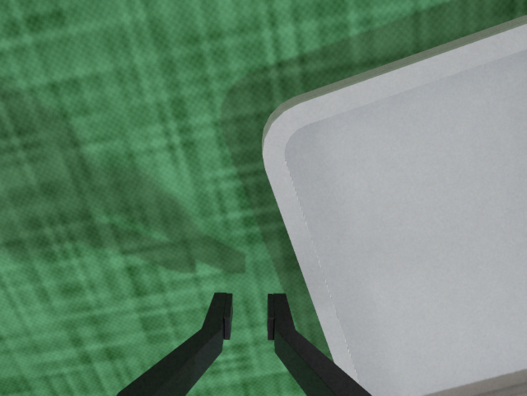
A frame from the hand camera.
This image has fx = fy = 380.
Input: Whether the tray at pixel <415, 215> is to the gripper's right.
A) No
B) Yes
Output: B
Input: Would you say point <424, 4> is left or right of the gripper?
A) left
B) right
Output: B
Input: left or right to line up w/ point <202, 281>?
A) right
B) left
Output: B
